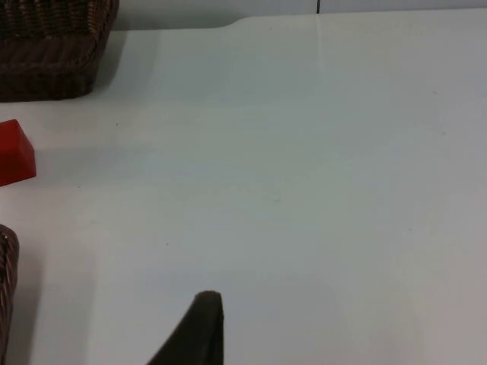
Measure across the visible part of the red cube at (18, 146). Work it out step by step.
Physical size ≈ 6.7 cm
Edges: (18, 122), (18, 181)
Size in the image = 181 - 122 = 59 px
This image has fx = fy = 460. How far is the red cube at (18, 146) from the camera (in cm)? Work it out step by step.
Distance from the camera = focal length · physical size / size in the image = 460 · 6.7 / 59 = 52.2 cm
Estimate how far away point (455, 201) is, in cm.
48.2
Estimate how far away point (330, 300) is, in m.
0.42
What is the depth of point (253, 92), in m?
0.61
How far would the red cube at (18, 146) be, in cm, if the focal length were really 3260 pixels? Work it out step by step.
Distance from the camera = focal length · physical size / size in the image = 3260 · 6.7 / 59 = 370.2 cm
